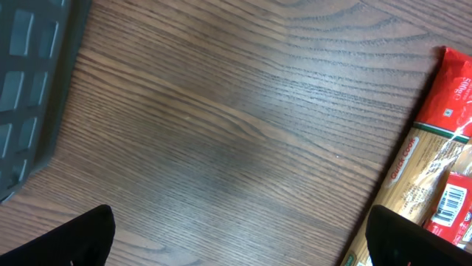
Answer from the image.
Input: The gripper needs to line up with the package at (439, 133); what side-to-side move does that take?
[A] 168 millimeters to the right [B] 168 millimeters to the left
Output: A
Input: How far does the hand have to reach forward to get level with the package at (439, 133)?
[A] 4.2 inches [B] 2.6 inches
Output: A
